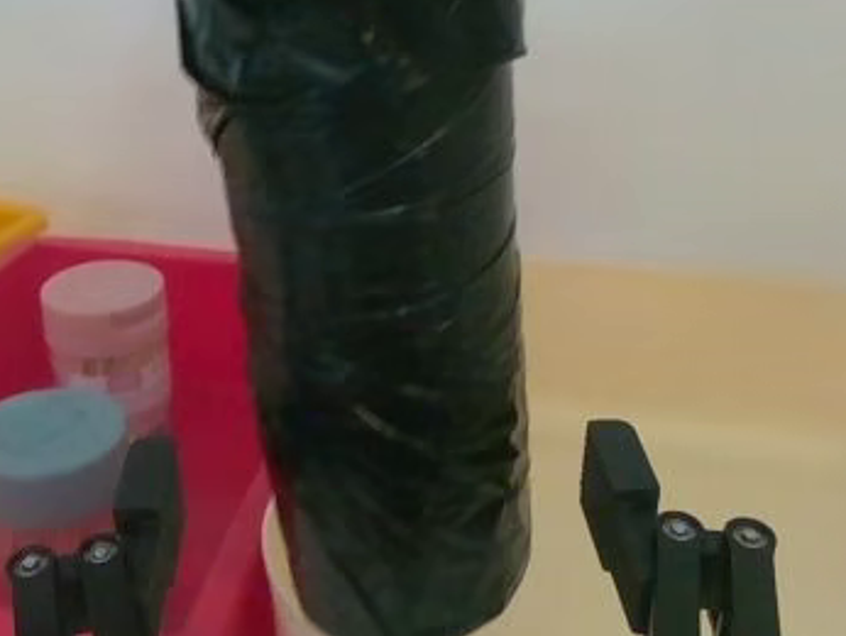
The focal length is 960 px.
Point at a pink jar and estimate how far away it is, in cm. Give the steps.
Location: (103, 324)
Edges: (49, 349), (166, 344)
Apparent size = sqrt((166 - 49)^2 + (349 - 344)^2) = 117 px
True size: about 4.6 cm
Depth = focal length * true size / apparent size = 960 * 4.6 / 117 = 37.7 cm
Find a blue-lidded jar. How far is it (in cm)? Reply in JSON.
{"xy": [45, 448], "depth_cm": 28.7}
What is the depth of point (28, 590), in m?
0.13
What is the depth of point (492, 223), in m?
0.13
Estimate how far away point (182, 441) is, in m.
0.43
